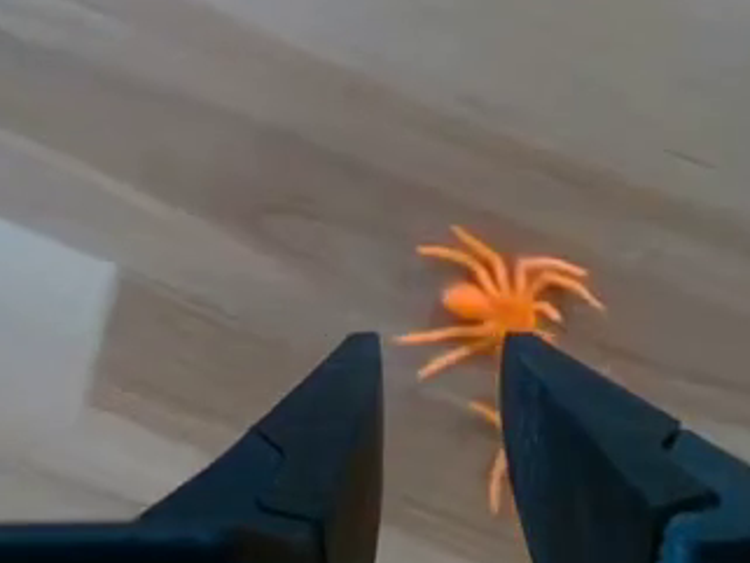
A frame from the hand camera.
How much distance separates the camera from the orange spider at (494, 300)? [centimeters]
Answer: 14.1
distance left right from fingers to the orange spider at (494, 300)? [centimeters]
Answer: right 1.1
